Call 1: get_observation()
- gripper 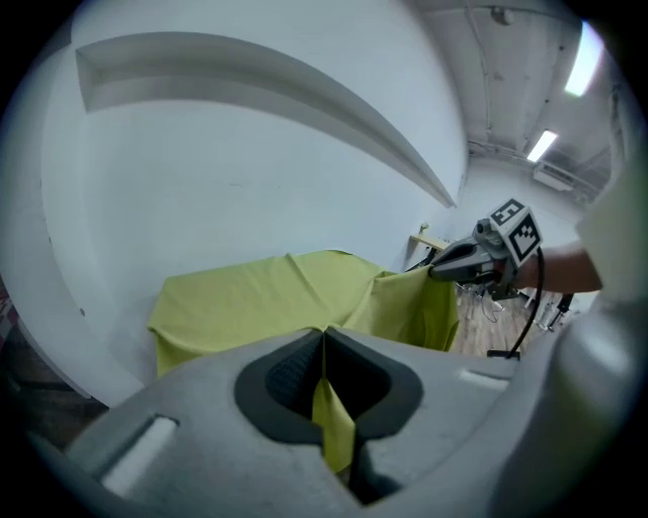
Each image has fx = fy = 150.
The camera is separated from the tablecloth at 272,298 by 41.6 cm.
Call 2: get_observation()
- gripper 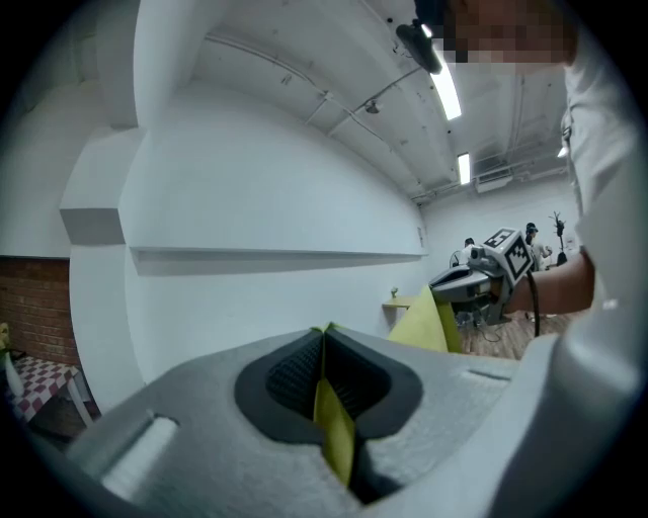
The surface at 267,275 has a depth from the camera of 113.9 cm.
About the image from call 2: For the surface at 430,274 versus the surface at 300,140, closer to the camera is the surface at 300,140.
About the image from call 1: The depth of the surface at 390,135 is 74.6 cm.
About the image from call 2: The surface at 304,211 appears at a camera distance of 127.1 cm.
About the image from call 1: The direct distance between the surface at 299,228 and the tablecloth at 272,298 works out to 42.4 cm.
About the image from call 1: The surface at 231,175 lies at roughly 46.7 cm from the camera.
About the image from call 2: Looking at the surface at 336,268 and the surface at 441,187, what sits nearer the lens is the surface at 336,268.
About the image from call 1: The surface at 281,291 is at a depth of 45.1 cm.
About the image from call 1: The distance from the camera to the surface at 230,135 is 39.8 cm.
